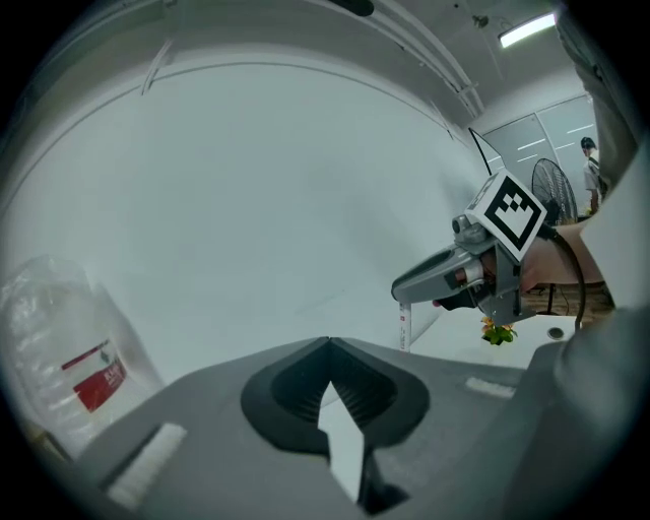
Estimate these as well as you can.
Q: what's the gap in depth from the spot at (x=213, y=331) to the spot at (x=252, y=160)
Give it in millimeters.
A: approximately 60 millimeters
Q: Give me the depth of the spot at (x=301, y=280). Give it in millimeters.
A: approximately 399 millimeters
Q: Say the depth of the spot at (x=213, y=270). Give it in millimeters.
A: approximately 311 millimeters
